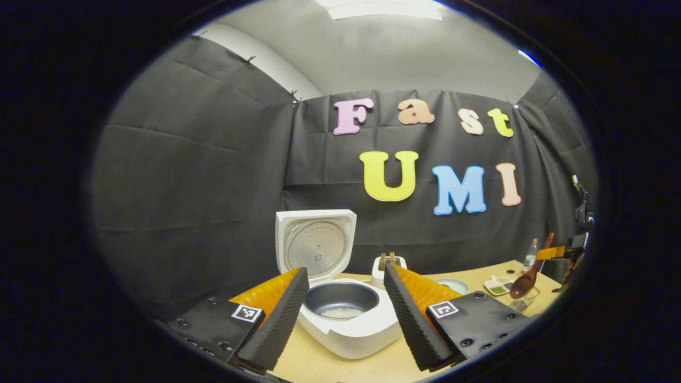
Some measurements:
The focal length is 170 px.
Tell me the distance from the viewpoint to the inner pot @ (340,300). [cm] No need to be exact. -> Roughly 51 centimeters
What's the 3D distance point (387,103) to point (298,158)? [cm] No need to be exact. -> Roughly 79 centimeters
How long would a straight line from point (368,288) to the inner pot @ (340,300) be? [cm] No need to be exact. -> Roughly 14 centimeters
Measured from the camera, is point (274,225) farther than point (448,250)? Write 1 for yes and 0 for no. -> 1
